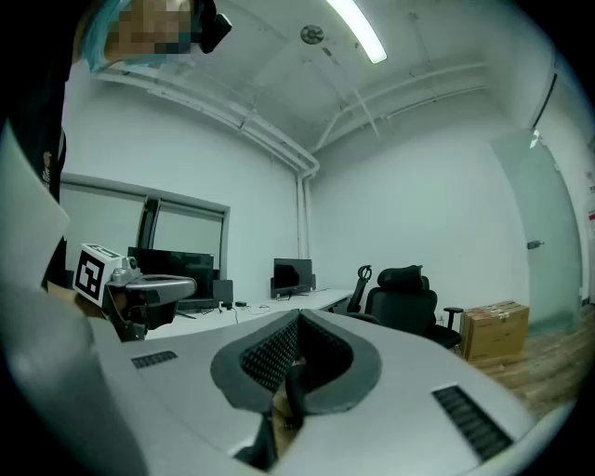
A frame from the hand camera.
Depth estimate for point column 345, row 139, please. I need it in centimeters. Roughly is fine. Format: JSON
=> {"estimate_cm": 237}
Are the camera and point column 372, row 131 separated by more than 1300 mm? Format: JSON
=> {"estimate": true}
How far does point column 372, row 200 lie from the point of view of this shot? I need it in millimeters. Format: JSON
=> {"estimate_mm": 1938}
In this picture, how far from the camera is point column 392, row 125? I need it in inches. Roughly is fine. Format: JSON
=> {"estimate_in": 70}
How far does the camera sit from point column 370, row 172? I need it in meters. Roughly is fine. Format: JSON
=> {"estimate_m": 1.99}
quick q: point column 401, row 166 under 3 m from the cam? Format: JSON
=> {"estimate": true}
